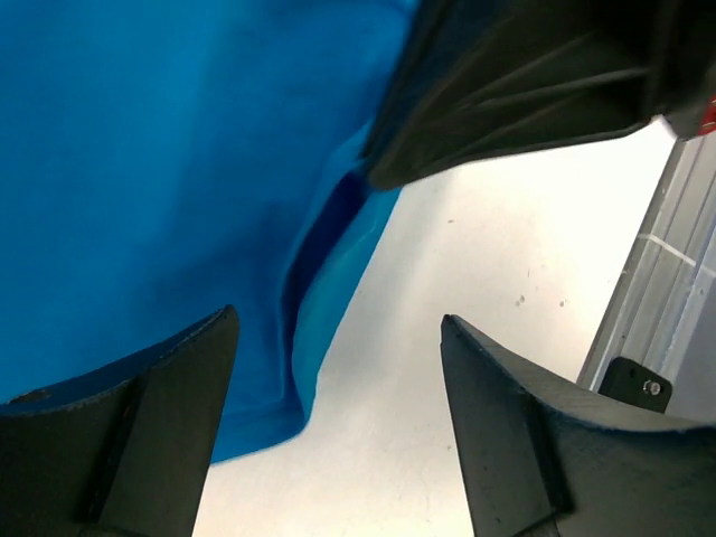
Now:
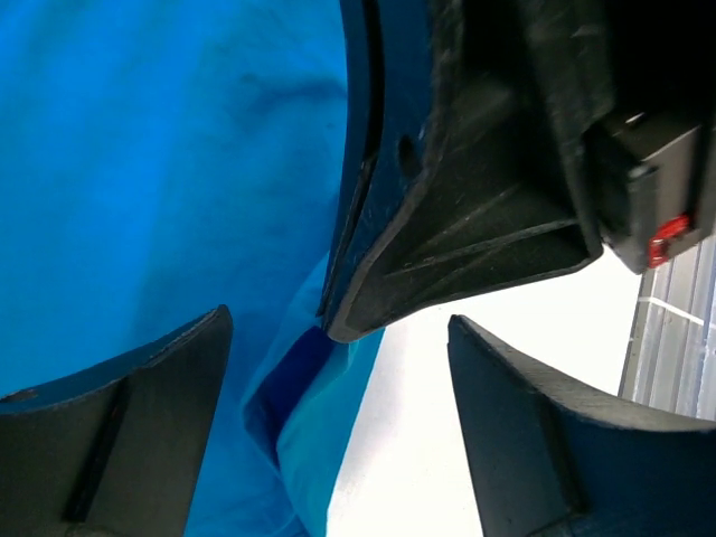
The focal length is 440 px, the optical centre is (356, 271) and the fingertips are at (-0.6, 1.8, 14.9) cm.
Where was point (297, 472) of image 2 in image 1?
[303, 340]
